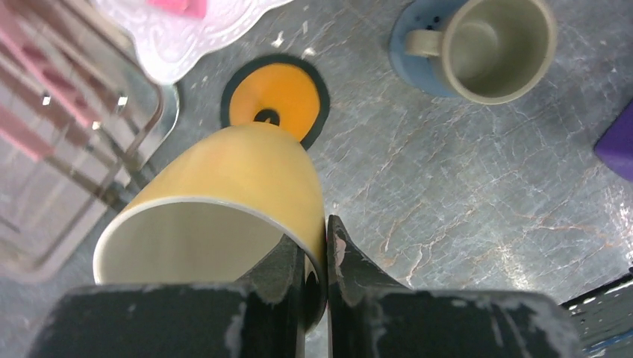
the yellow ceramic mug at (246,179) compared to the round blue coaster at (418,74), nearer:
the yellow ceramic mug
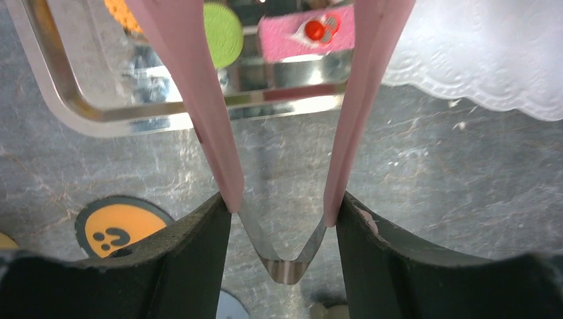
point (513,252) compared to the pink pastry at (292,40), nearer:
the pink pastry at (292,40)
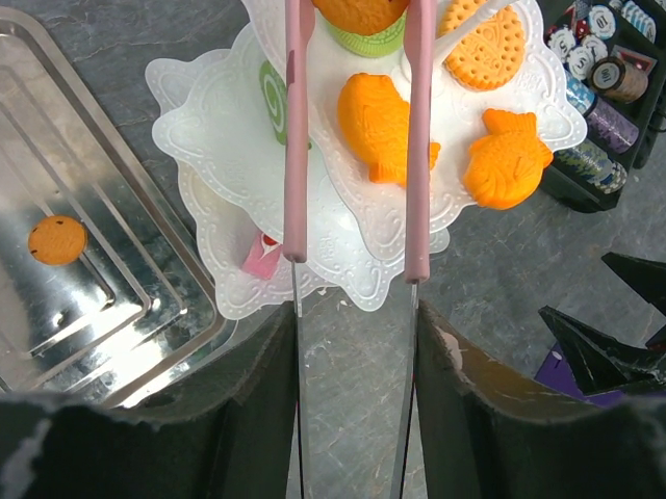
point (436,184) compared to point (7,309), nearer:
point (436,184)
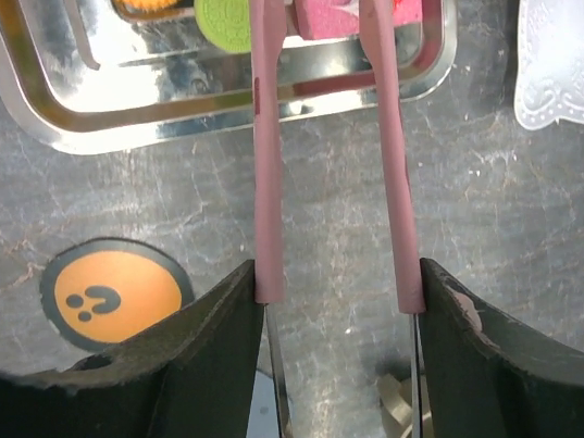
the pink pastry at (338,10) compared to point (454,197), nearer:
the pink pastry at (338,10)
